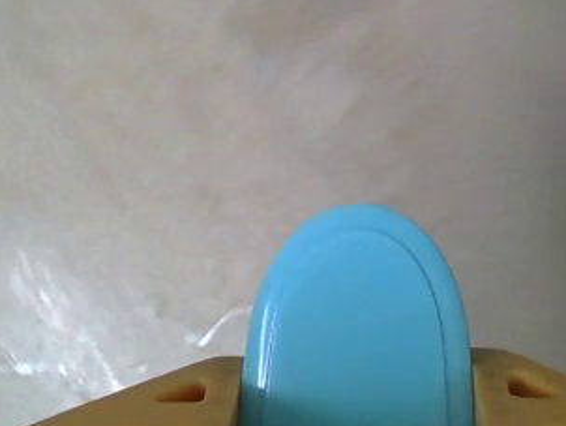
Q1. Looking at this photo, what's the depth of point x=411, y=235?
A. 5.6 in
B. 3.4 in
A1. B.

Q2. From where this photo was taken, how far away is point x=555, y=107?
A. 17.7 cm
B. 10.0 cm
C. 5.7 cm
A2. A.

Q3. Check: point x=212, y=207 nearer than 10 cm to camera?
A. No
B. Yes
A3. A.

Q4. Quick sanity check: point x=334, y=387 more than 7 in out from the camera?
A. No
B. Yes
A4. A.

